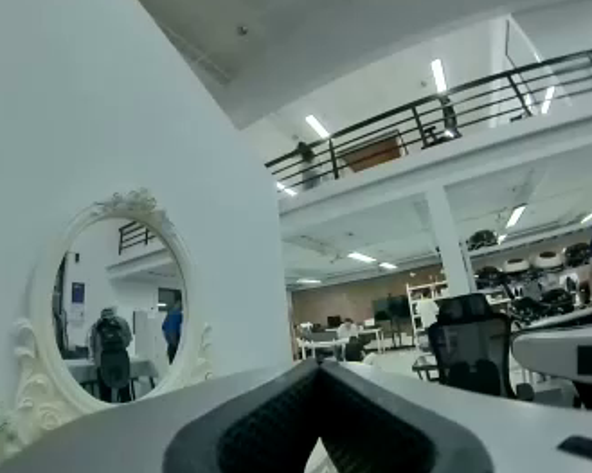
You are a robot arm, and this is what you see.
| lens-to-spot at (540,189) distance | 3.26 m. |
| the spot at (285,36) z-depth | 4.15 m. |
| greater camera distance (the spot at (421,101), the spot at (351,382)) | The spot at (421,101). |
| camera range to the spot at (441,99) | 3.32 m. |
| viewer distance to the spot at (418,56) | 4.02 m. |
